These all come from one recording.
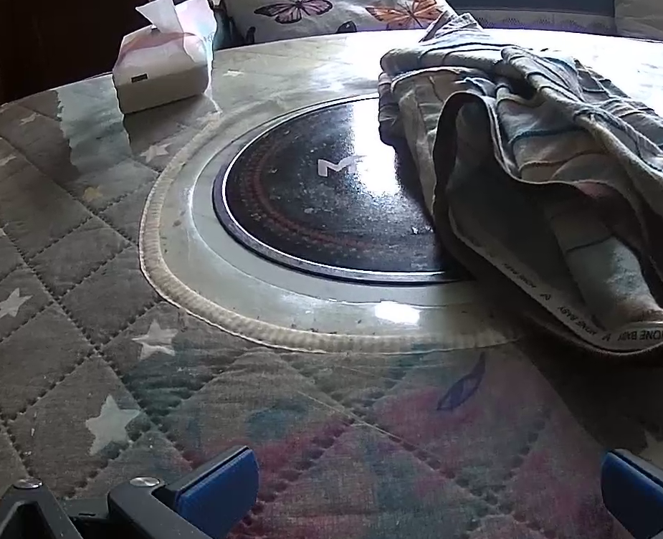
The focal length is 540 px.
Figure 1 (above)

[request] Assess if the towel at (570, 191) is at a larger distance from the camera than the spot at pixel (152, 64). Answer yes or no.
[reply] No.
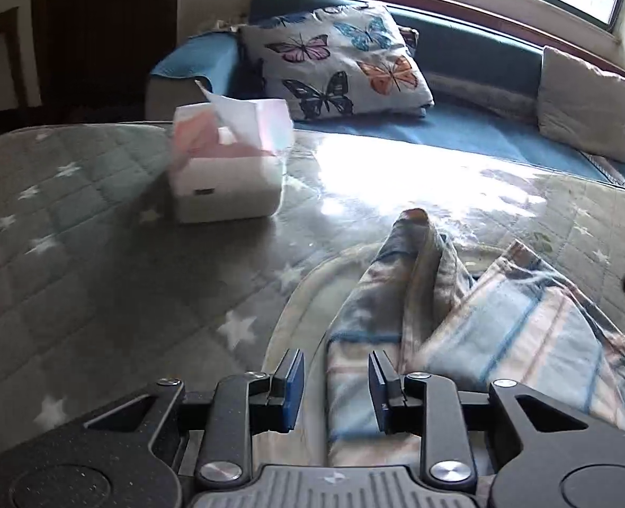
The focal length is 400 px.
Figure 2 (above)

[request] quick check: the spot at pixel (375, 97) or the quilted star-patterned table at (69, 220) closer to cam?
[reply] That's the quilted star-patterned table at (69, 220).
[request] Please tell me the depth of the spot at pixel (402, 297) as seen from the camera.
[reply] Around 0.266 m.
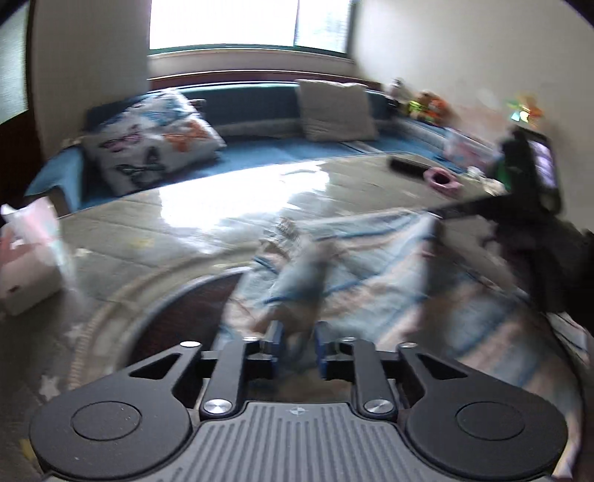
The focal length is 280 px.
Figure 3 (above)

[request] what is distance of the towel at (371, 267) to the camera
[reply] Looks like 0.267 m.
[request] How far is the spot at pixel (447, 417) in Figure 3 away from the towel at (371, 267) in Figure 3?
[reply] Approximately 0.219 m.
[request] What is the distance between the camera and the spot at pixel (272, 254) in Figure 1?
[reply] Somewhere near 0.260 m.
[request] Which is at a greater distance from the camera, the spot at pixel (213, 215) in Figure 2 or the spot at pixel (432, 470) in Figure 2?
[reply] Probably the spot at pixel (213, 215) in Figure 2.
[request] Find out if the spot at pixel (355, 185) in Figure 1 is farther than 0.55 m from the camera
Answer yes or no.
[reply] No.
